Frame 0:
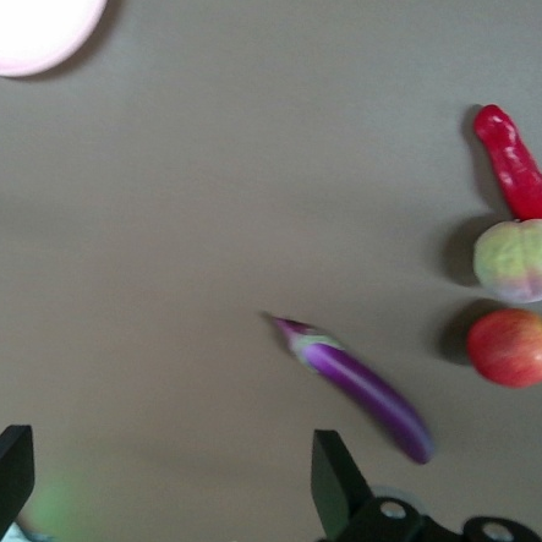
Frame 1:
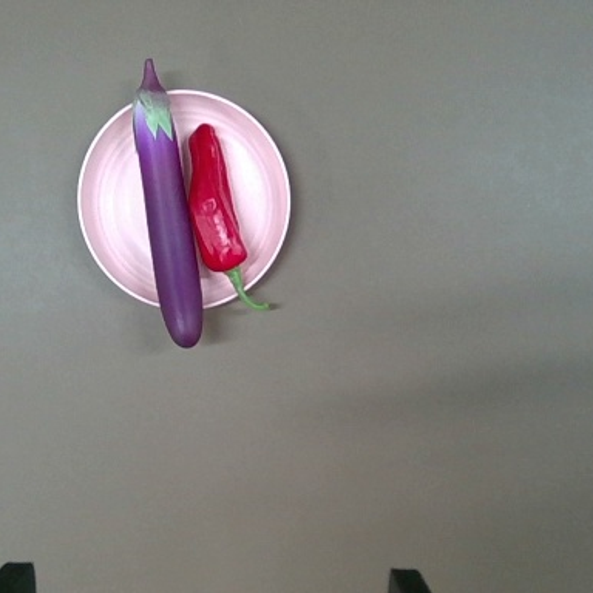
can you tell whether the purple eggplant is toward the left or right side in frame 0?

Right.

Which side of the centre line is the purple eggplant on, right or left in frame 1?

Left.

